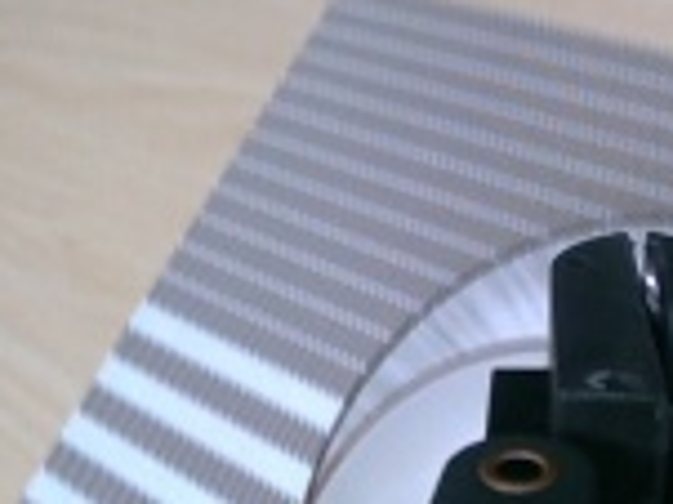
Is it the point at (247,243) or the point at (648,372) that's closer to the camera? point at (648,372)
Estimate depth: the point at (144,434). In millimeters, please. 356
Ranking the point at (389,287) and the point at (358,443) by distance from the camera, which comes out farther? point at (389,287)
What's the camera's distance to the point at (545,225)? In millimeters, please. 310
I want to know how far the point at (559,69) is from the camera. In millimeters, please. 333
